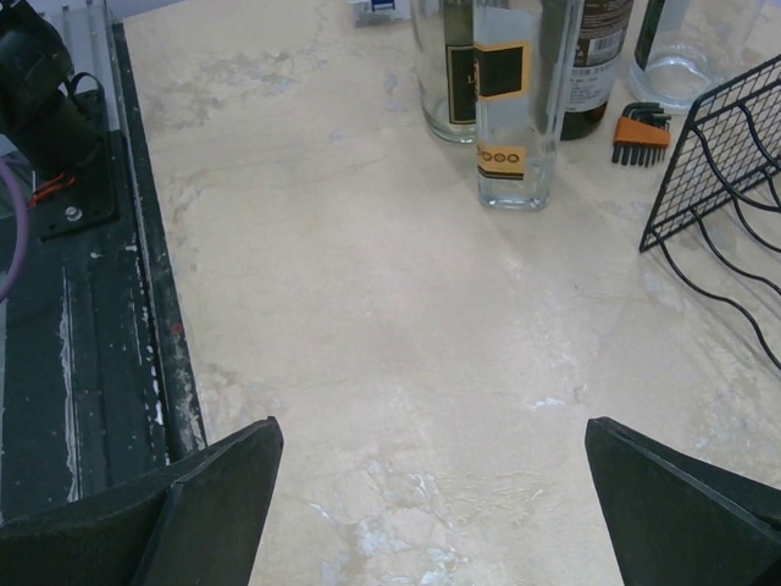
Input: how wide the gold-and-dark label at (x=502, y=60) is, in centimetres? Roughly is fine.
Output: 3 cm
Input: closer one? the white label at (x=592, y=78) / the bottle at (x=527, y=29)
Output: the bottle
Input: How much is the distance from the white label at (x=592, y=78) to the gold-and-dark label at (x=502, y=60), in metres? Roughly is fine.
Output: 0.14 m
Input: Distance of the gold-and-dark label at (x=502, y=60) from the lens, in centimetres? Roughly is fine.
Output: 34 cm
